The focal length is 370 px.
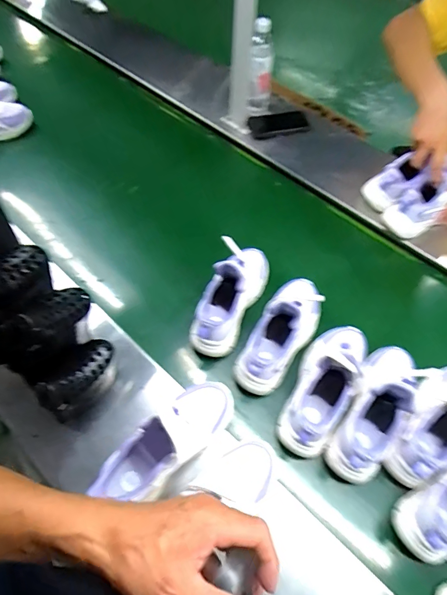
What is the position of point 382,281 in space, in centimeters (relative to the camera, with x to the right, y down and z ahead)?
(33.5, -3.4, 78.6)

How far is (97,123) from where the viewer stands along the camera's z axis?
112.1 cm

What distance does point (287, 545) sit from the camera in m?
0.551

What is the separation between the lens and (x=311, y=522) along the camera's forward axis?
22.23 inches

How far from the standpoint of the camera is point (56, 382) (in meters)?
0.537

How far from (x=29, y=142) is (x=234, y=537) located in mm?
1139

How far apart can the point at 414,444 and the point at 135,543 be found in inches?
18.37

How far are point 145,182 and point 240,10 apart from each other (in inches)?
16.14

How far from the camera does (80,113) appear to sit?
1072 mm

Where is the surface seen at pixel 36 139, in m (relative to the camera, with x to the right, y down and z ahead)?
(-0.533, -0.452, 1.064)

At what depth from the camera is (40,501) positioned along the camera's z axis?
0.928 ft

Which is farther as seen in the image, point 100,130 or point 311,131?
point 100,130

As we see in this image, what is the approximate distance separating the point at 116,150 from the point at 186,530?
1.171 metres

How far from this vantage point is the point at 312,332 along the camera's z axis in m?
0.716

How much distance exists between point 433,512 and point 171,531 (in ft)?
1.411

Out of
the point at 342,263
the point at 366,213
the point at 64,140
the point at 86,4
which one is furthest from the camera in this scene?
the point at 86,4

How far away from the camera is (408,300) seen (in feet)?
2.541

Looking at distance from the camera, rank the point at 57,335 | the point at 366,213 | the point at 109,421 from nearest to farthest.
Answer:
1. the point at 57,335
2. the point at 109,421
3. the point at 366,213

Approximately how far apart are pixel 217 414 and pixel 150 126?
3.102ft

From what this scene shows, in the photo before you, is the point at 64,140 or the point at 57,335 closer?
the point at 57,335

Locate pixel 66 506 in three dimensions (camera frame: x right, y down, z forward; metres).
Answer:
(-0.119, 0.158, 0.282)

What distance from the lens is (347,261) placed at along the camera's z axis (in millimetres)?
798
